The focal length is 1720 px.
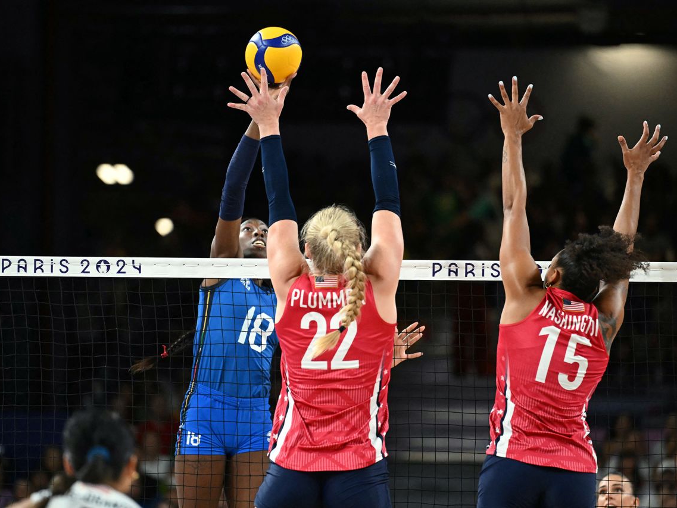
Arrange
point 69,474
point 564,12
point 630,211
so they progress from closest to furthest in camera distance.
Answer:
point 69,474, point 630,211, point 564,12

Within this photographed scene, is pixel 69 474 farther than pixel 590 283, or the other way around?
pixel 590 283

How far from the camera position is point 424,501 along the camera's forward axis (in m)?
18.6

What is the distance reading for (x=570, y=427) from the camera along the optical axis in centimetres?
808

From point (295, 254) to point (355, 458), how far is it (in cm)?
95

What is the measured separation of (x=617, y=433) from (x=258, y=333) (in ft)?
25.3

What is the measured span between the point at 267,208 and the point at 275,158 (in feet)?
48.0

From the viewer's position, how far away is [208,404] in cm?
1080

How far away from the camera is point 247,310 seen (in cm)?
1123

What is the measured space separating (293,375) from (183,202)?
622 inches

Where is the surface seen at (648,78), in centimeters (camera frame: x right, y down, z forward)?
(423, -239, 2335)

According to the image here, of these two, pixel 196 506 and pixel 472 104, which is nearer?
pixel 196 506

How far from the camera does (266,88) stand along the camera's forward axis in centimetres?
820

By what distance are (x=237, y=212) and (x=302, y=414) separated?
325 centimetres

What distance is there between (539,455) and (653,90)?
53.1ft

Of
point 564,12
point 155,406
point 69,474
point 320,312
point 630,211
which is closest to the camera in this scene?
point 69,474

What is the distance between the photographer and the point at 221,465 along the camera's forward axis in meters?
10.6

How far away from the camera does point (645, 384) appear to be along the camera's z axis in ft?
67.9

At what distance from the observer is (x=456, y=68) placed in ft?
76.1

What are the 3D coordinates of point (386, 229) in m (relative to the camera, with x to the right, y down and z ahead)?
(0.21, -0.11, 7.61)

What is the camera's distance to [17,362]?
22.0m

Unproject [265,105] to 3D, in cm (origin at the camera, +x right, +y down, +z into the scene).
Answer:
(-35, -70, 810)
